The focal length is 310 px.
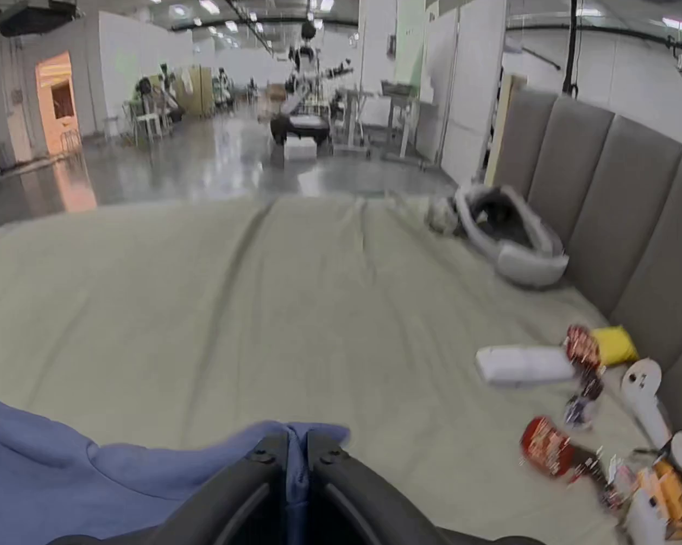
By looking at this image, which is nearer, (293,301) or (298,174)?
(293,301)

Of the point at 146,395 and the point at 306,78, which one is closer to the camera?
the point at 146,395

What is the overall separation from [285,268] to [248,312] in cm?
11.0

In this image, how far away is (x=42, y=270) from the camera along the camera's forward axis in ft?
1.296

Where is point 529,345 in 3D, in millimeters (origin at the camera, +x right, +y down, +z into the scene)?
(259, 90, 367)

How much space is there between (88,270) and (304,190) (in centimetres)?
198.4

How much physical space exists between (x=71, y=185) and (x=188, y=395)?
13.615 feet

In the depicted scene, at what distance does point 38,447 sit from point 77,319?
217 millimetres

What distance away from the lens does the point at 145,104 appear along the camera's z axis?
4429 mm

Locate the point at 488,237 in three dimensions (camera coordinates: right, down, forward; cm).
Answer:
(26.8, -6.8, 52.7)

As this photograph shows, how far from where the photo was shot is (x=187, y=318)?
345 millimetres

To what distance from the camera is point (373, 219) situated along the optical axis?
633 mm

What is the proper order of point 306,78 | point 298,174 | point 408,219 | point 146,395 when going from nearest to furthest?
point 146,395, point 408,219, point 298,174, point 306,78

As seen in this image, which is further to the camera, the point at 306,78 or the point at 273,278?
the point at 306,78

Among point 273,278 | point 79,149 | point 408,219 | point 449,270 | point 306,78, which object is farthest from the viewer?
point 79,149

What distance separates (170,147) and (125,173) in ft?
3.680

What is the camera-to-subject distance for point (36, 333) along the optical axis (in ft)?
0.906

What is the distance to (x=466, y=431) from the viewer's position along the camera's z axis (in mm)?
262

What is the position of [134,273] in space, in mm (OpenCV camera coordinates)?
(-320, -6, 410)

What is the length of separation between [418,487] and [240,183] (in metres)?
2.549

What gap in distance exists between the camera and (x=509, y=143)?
0.675 metres

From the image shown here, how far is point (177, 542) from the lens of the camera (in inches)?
1.60

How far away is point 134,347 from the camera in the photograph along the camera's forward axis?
0.294 m
